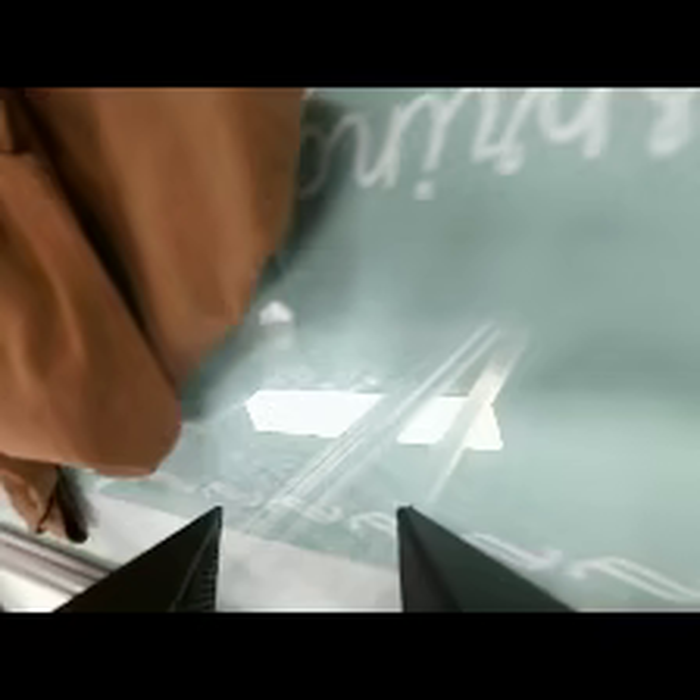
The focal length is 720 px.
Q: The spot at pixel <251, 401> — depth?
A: 0.240 m
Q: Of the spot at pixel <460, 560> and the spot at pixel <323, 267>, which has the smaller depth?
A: the spot at pixel <460, 560>
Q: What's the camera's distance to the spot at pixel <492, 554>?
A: 0.208 m
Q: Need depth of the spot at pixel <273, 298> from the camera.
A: 0.205 m
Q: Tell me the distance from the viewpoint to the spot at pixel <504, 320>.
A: 0.161 m
